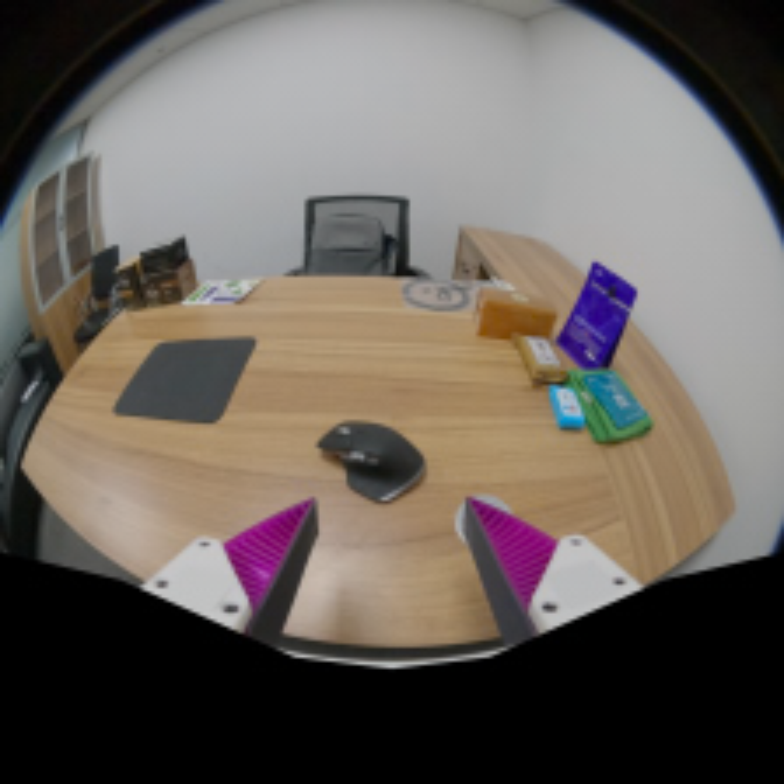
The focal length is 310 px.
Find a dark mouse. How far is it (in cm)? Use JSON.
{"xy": [379, 463], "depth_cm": 30.6}
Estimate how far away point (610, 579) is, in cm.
6.3
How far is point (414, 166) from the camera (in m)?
1.351
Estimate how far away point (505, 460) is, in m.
0.363
